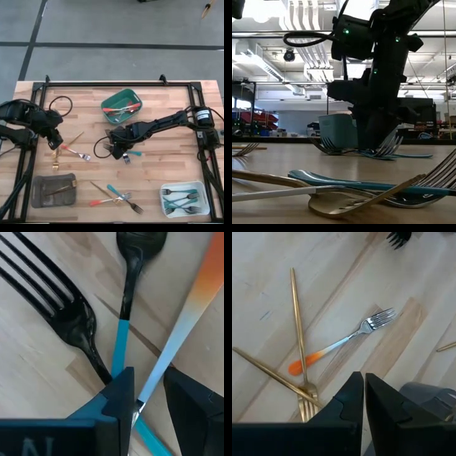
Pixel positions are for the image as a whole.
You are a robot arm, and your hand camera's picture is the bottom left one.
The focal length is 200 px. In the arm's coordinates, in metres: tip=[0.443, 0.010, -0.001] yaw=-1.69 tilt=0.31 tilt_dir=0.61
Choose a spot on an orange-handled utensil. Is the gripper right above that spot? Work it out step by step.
Orange-handled utensil: pixel (220, 260)
Spot straight below the gripper: (155, 377)
Offset right in the picture ≈ 0.030 m
Offset up in the picture ≈ 0.060 m
Picture right, in the arm's axes = (cos(yaw), sin(yaw)) = (cos(-1.69), sin(-1.69)) = (-0.119, -0.993)
Picture up, in the arm's axes = (-sin(yaw), cos(yaw)) = (0.993, -0.119)
Move = offset right × picture right + offset up × picture up = 0.030 × (-0.119, -0.993) + 0.060 × (0.993, -0.119) = (0.056, -0.037) m
New position = tip + move = (0.443, 0.010) + (0.056, -0.037) = (0.499, -0.027) m
Distance to move = √(0.056² + (-0.037)²) = 0.067 m
Lined up (within 0.02 m)? 0.067 ≥ 0.02, so no
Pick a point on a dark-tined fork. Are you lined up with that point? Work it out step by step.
Dark-tined fork: pixel (43, 291)
Spot straight below the gripper: (155, 377)
Offset right in the picture ≈ -0.061 m
Offset up in the picture ≈ 0.046 m
Picture right, in the arm's axes = (cos(yaw), sin(yaw)) = (cos(-1.69), sin(-1.69)) = (-0.119, -0.993)
Picture up, in the arm's axes = (-sin(yaw), cos(yaw)) = (0.993, -0.119)
Move = offset right × picture right + offset up × picture up = -0.061 × (-0.119, -0.993) + 0.046 × (0.993, -0.119) = (0.053, 0.055) m
New position = tip + move = (0.443, 0.010) + (0.053, 0.055) = (0.496, 0.065) m
Distance to move = √(0.053² + 0.055²) = 0.076 m
Lined up (within 0.02 m)? 0.076 ≥ 0.02, so no
